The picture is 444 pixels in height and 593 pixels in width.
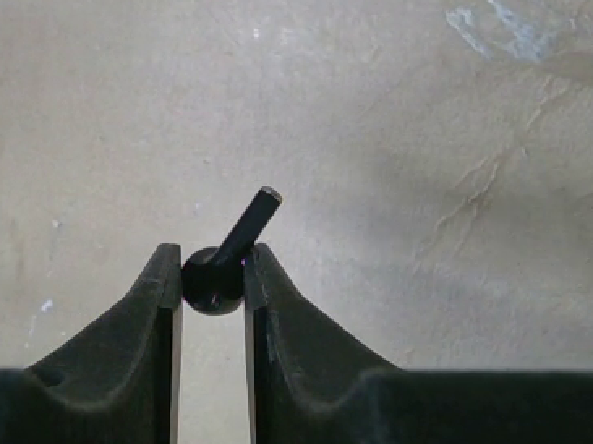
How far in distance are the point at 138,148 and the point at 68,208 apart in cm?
4.1

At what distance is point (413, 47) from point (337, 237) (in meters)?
0.057

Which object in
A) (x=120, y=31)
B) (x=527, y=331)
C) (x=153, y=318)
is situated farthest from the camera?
(x=120, y=31)

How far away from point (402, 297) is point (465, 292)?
0.017 m

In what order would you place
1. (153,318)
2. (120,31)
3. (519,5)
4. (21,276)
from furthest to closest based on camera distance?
1. (21,276)
2. (120,31)
3. (519,5)
4. (153,318)

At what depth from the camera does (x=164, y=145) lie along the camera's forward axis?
0.201 metres

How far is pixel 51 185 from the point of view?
0.226 metres

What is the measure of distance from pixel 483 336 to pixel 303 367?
11.2cm

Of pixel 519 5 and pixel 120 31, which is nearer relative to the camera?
pixel 519 5

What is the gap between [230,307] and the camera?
0.476 feet

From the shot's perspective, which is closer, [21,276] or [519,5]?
[519,5]

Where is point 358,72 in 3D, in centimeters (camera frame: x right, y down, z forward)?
(1.6, -4.0, 17.0)

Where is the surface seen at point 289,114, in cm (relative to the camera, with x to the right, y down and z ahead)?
(-0.2, -3.1, 18.1)

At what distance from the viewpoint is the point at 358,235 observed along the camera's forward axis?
0.603 feet

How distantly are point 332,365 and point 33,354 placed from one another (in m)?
0.212

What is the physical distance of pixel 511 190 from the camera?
0.165m

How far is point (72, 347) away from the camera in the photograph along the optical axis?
0.085 meters

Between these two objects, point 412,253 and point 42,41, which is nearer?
point 412,253

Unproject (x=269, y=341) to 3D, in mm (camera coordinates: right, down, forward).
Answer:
(-4, 16, 90)

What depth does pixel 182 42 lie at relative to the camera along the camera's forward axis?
18.8 centimetres

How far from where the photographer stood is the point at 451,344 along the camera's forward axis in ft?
0.599

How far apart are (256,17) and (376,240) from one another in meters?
0.071

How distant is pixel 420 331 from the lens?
0.185 meters
